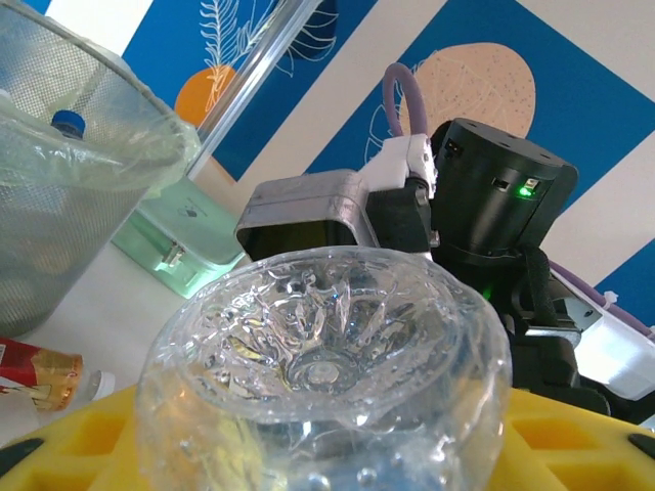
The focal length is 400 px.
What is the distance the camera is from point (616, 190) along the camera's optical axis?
66.2 cm

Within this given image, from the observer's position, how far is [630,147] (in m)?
0.651

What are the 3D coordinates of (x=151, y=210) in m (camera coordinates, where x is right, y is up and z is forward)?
(-0.294, 0.058, 0.669)

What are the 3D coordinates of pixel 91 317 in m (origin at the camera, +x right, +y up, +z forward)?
(-0.319, -0.098, 0.538)

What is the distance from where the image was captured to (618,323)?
0.300m

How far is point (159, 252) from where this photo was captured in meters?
0.654

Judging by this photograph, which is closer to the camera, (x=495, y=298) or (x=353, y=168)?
(x=495, y=298)

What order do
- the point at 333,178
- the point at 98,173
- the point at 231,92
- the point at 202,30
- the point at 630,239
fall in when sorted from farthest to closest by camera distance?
the point at 231,92
the point at 202,30
the point at 630,239
the point at 98,173
the point at 333,178

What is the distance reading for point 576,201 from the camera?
2.243 feet

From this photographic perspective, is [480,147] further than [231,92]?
No

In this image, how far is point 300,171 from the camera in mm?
863

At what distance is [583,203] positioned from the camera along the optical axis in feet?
2.231

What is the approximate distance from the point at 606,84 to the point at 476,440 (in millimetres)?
796

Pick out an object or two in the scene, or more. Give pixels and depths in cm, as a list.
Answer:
- red-labelled bottle (31, 369): 38.0 cm

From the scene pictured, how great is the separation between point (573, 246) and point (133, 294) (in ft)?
2.410

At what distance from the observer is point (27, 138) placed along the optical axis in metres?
0.272

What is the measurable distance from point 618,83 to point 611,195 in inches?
7.21

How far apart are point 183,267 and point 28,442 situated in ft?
2.085
